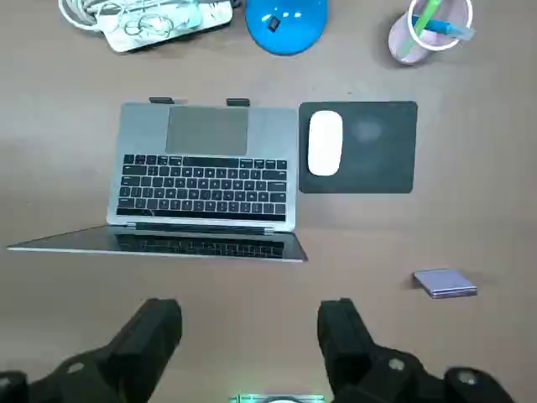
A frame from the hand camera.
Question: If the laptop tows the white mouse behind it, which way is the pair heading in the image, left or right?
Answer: left

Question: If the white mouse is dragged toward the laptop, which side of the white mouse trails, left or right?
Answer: right

